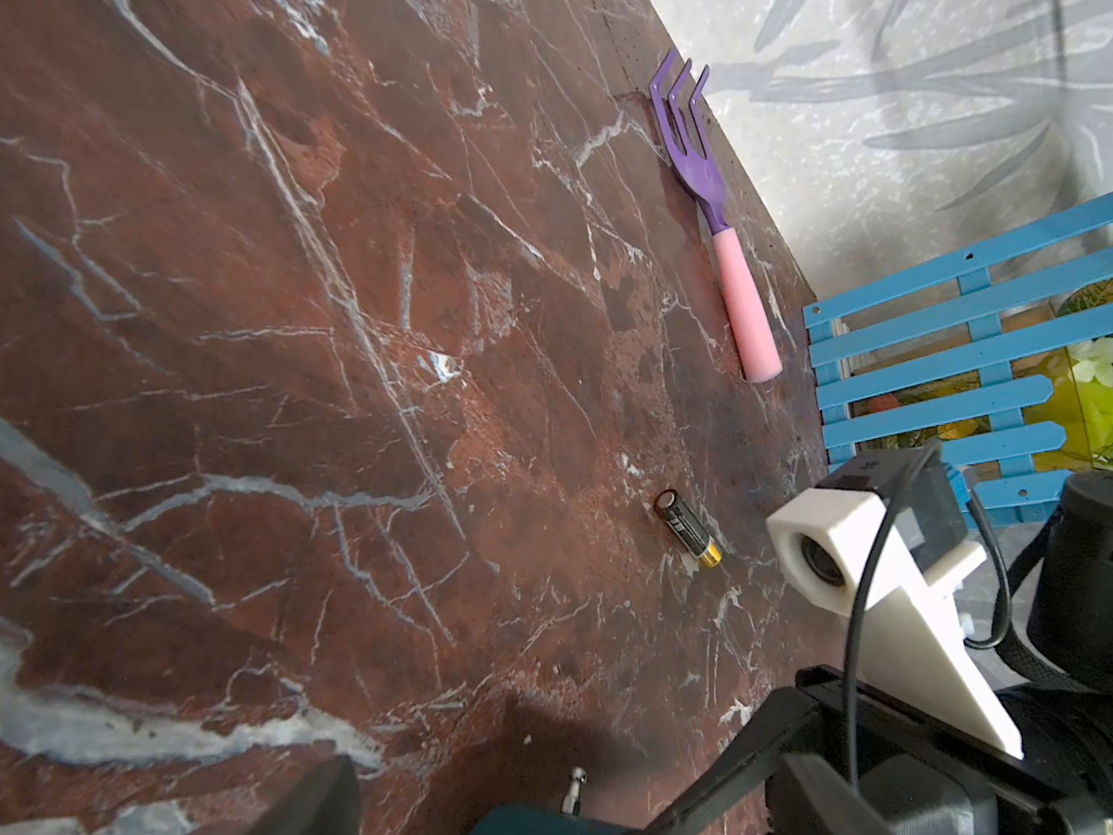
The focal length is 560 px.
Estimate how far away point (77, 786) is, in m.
0.107
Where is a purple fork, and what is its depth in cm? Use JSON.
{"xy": [686, 142], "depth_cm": 39.4}
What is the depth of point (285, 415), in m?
0.150
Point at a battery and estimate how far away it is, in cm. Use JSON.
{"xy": [670, 507], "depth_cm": 27.8}
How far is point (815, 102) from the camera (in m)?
0.487
